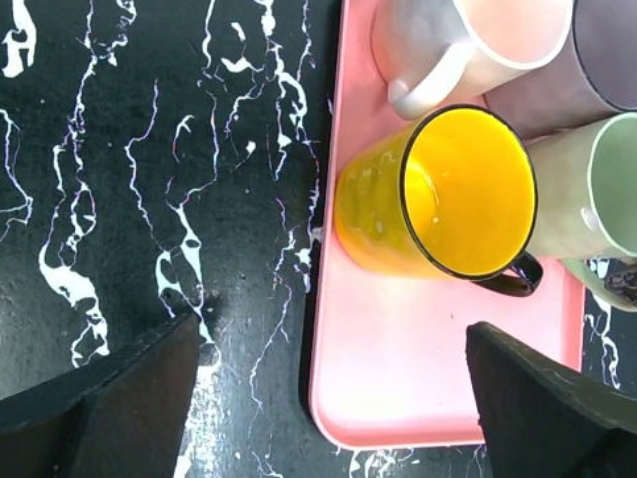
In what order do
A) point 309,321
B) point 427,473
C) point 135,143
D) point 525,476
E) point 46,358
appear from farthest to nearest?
point 427,473, point 309,321, point 135,143, point 46,358, point 525,476

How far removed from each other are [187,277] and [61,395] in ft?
0.652

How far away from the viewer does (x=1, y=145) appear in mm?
254

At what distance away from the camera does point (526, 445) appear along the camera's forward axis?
9.9 cm

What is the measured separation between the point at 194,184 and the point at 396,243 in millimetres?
117

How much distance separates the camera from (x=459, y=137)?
0.279 metres

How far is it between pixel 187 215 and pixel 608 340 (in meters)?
0.349

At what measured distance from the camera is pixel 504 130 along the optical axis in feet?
0.867

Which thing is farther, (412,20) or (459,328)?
(459,328)

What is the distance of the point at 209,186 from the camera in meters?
0.291

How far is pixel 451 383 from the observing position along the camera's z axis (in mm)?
342

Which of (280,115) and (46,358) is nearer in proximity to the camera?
(46,358)

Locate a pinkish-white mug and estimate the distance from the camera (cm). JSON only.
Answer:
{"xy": [478, 9], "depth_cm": 31.4}

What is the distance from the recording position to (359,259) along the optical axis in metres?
0.308

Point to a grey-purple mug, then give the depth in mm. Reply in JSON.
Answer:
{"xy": [598, 48], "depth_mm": 304}

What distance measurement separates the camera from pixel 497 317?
36.2cm

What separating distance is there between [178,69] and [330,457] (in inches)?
9.51

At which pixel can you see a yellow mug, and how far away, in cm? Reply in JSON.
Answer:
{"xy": [445, 192], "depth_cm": 32.1}

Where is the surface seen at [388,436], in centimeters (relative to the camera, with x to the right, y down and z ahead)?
(4.4, 12.4, 31.7)

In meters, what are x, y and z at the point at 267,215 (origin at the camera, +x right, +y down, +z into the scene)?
(-0.030, -0.013, 0.303)
